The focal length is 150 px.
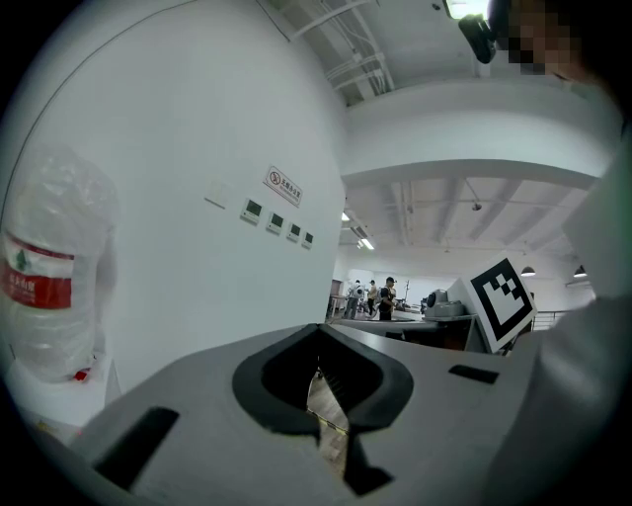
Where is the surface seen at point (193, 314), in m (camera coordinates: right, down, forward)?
(-0.433, 0.220, 0.420)

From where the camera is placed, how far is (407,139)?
1.007m

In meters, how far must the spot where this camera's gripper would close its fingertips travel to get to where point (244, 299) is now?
0.597

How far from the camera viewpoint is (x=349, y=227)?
4.285 m

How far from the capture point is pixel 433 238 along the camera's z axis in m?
4.180

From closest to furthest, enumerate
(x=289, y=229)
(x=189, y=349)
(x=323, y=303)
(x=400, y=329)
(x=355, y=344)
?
(x=355, y=344) → (x=400, y=329) → (x=189, y=349) → (x=289, y=229) → (x=323, y=303)

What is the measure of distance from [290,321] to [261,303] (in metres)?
0.257

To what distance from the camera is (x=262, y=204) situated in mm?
644

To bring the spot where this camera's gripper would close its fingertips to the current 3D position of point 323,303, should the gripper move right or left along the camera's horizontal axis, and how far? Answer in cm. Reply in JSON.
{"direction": "right", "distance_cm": 5.4}

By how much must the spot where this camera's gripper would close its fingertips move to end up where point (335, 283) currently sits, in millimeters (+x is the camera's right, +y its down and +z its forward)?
(624, 910, 4521)

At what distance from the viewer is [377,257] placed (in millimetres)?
4942

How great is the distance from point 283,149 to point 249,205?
0.397m

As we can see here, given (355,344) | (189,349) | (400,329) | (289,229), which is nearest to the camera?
(355,344)

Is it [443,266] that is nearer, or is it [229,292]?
[229,292]

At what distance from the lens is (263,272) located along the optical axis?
0.672m

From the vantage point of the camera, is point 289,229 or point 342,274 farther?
point 342,274

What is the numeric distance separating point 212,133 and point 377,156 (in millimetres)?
1253

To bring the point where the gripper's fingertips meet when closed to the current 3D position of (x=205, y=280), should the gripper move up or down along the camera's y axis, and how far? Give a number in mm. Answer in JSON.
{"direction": "down", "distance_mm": 46}

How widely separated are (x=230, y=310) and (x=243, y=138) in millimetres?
739

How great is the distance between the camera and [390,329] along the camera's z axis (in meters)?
0.107

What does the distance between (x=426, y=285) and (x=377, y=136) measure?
15.305ft

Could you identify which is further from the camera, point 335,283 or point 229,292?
point 335,283

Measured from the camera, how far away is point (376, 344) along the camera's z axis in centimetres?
7.3

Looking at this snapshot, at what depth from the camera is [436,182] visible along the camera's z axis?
2363 millimetres

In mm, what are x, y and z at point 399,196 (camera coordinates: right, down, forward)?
(1940, -1306, 3057)

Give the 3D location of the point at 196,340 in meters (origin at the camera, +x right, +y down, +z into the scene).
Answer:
(-0.441, 0.325, 0.418)

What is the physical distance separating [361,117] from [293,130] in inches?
48.70
